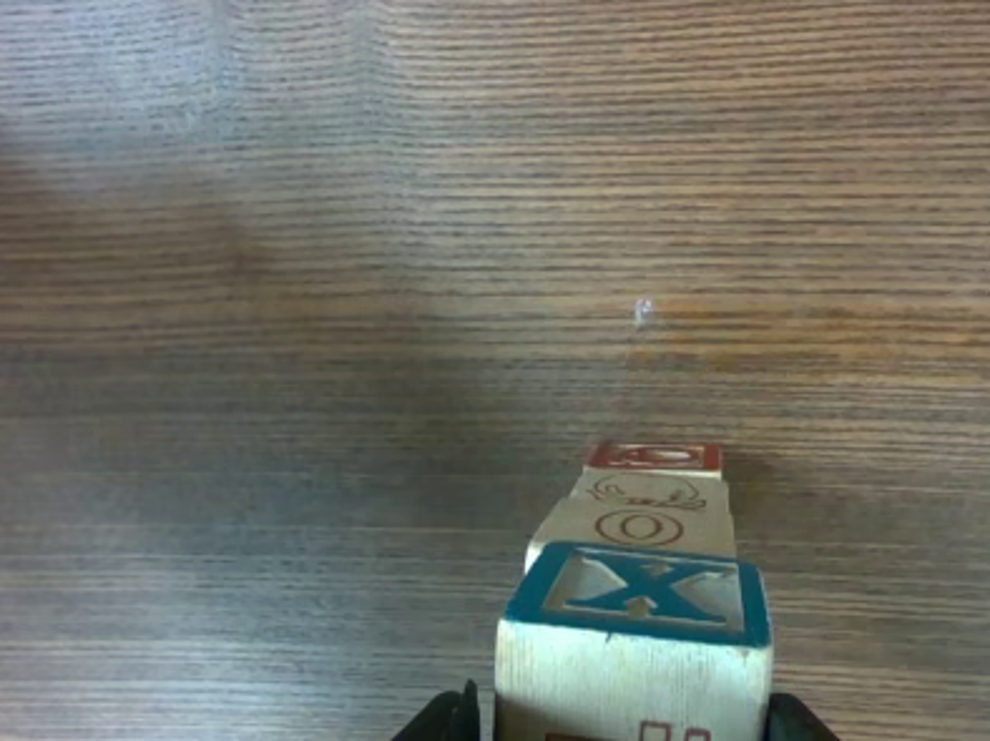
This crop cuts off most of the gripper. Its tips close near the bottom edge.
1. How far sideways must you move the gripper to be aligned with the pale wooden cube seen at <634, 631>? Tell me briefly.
Close to 0.002 m to the right.
